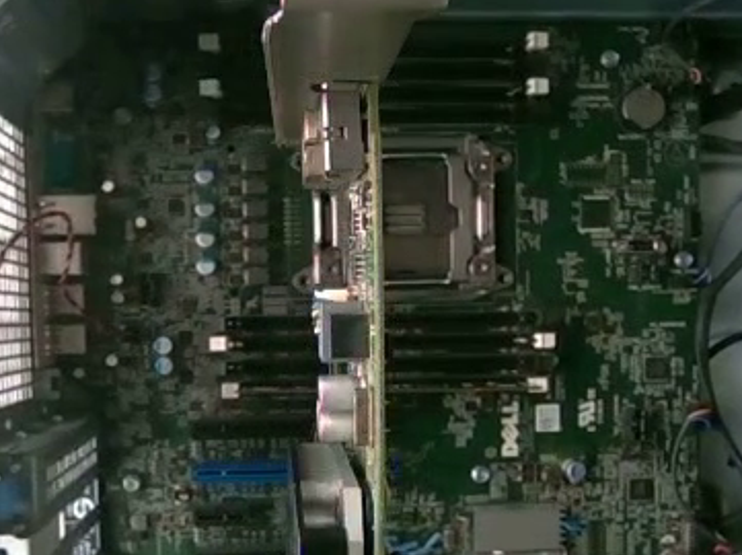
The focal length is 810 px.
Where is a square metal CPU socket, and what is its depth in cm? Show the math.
Pixel: (438, 183)
Opposite edges: (446, 140), (446, 284)
Size in pixels = 284 − 140 = 144 px
Physical size ≈ 6.7 cm
Depth = focal length × physical size ÷ size in pixels = 810 × 6.7 ÷ 144 = 37.7 cm
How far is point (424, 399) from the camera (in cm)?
38.3
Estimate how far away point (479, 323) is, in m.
0.38
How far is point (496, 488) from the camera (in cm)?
38.7
